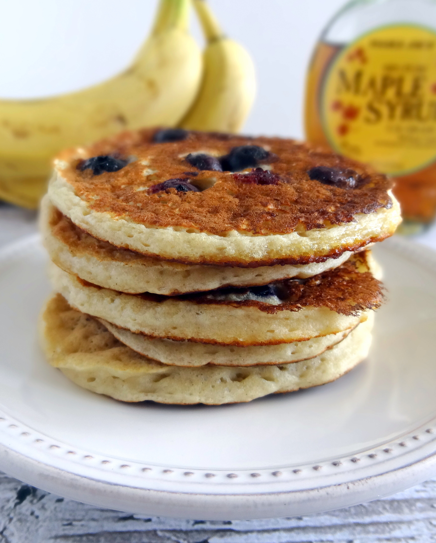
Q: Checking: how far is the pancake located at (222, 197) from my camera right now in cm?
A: About 23.4 centimetres.
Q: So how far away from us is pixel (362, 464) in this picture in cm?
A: About 19.6 centimetres.
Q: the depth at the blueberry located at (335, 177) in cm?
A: About 25.1 centimetres.
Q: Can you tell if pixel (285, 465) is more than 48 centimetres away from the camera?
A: No.
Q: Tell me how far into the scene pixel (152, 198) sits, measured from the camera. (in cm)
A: About 23.4 centimetres.
